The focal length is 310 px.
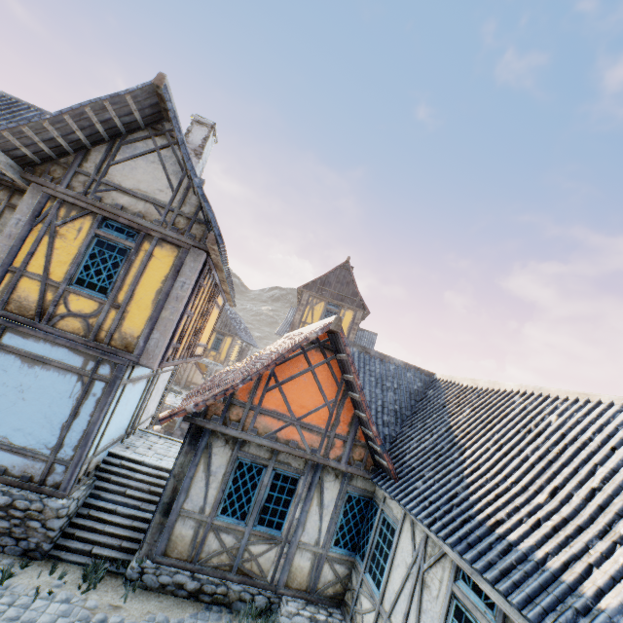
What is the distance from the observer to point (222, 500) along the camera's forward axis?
6.86m

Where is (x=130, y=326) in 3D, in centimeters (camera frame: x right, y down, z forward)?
(-414, 35, 715)

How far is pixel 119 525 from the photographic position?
23.0 feet

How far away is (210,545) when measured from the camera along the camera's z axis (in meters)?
6.71

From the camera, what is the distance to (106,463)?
26.1 feet

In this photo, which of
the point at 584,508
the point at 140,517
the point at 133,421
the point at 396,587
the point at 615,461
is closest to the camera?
the point at 584,508

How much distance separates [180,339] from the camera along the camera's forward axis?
8469 mm

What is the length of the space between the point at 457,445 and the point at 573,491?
7.83ft

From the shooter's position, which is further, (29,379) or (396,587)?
(29,379)

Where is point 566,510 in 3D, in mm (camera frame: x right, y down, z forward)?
(3365, 2631, 4117)

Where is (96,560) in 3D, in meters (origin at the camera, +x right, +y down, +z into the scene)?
(-4.41, 5.11, 6.40)

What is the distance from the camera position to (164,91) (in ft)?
22.3

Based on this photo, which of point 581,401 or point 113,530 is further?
point 113,530

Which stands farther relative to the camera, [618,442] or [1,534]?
[1,534]

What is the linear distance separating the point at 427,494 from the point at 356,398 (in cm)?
211

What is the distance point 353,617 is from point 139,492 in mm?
5629

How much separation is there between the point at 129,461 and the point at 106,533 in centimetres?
170

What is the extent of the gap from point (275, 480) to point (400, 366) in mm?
5204

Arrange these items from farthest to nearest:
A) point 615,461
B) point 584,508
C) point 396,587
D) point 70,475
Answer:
point 70,475 → point 396,587 → point 615,461 → point 584,508

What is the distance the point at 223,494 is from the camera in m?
6.88

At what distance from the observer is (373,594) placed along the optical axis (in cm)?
620

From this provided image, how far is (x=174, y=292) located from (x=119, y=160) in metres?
3.43

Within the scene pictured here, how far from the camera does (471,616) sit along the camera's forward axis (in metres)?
4.22
